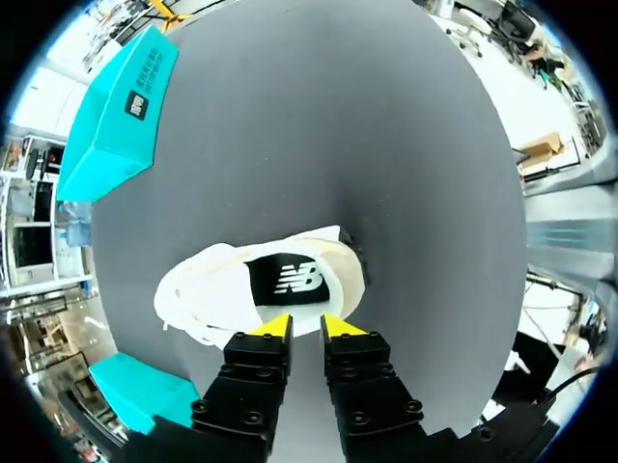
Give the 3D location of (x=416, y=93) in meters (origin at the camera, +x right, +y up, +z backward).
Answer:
(0.169, 0.223, -0.224)

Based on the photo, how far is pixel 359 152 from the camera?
23.9 cm

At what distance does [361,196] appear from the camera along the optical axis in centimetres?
24.0

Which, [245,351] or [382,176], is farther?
[382,176]

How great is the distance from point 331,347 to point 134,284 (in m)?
0.417

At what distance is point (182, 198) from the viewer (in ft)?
0.886

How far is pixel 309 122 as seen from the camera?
246mm

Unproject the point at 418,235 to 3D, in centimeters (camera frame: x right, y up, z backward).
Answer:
(14.1, 0.1, -23.2)

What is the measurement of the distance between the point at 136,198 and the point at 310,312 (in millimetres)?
374

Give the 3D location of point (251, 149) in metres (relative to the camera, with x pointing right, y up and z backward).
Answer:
(-0.077, 0.121, -0.255)

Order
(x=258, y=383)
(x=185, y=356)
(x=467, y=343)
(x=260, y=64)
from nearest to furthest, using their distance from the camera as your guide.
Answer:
(x=258, y=383)
(x=467, y=343)
(x=260, y=64)
(x=185, y=356)

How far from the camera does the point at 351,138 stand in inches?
9.43

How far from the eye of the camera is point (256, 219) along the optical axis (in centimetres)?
25.6

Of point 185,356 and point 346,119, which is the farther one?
point 185,356

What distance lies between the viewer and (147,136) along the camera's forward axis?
0.252m

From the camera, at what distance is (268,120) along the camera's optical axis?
0.826 ft

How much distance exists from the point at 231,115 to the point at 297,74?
0.123 m

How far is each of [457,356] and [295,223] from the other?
33.9 cm

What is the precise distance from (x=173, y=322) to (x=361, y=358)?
0.251m

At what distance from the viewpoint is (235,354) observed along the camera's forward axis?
72 mm

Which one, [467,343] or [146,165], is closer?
[467,343]

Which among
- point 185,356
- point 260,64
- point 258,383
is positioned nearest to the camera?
point 258,383

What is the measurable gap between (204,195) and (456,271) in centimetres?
37.4
